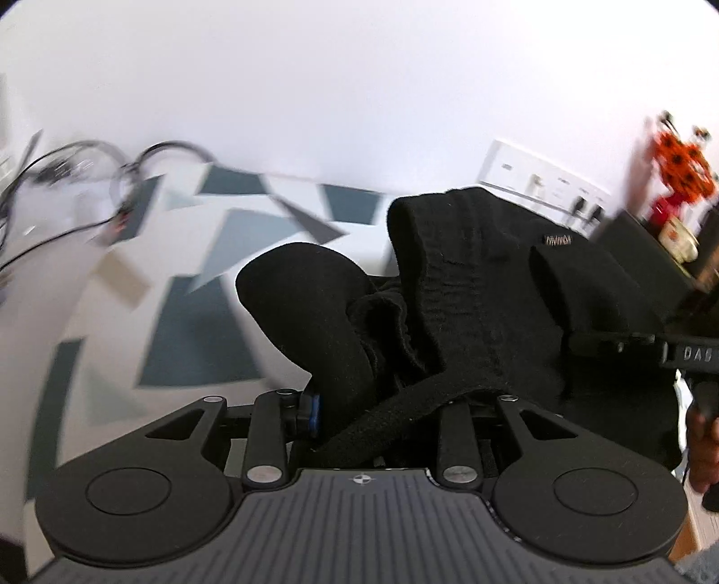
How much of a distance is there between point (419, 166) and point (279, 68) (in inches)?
11.32

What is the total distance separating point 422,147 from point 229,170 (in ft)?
1.045

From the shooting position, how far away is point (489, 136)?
20.60 inches

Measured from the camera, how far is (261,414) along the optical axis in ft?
0.293

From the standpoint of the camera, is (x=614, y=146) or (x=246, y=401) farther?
(x=614, y=146)

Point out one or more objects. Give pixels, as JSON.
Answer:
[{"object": "black knit garment", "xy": [472, 292]}]

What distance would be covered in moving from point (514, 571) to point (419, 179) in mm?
595

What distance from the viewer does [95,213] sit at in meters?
0.329

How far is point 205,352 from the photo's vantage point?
0.262m

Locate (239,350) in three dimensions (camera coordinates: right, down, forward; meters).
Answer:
(-0.103, 0.041, 0.273)

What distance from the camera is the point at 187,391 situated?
23.3 cm

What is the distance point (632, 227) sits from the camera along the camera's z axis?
625mm

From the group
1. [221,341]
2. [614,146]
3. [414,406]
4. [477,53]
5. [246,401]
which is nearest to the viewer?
[414,406]

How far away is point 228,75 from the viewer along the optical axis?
15.00 inches

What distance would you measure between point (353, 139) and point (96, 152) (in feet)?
1.421

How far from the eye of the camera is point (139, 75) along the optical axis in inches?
13.18

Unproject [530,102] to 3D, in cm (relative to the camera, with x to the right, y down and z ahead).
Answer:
(31.0, -36.6, 48.0)

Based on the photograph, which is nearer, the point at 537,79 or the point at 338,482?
the point at 338,482
